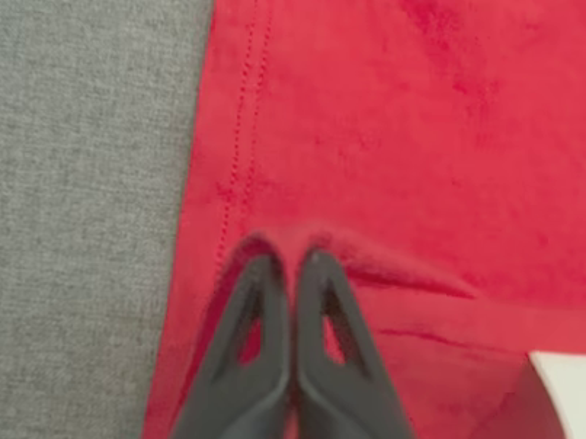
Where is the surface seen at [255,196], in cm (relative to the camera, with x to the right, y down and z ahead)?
(-1.0, -0.6, 19.5)

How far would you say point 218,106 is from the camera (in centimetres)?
20.1

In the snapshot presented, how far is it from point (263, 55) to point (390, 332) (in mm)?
107

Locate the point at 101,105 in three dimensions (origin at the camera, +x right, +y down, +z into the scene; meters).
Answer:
(-0.053, -0.032, 0.197)

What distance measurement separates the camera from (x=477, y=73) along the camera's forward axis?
224 millimetres

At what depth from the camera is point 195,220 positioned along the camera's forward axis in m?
0.19

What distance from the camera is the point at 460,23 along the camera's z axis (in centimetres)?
22.4

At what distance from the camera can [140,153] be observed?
7.71 inches

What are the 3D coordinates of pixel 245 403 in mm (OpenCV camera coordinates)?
(-5, 20, 77)

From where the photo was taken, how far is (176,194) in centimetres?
19.5

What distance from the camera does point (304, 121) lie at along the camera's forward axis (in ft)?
0.68

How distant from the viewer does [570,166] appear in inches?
8.86

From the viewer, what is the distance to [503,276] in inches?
8.25
